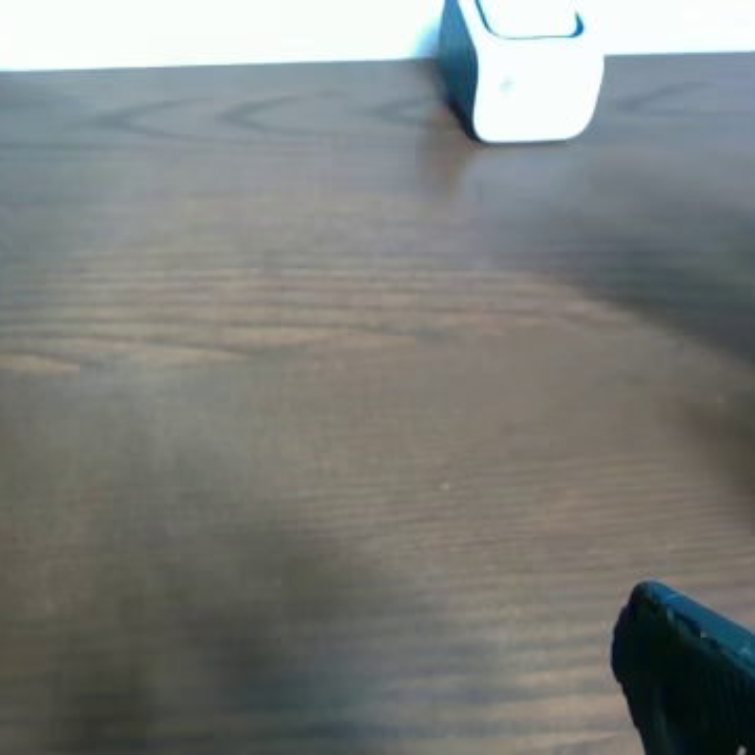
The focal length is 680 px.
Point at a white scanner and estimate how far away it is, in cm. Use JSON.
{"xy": [521, 53], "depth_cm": 42.8}
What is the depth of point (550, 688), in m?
0.218
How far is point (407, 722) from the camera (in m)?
0.210
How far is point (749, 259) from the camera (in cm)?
38.5
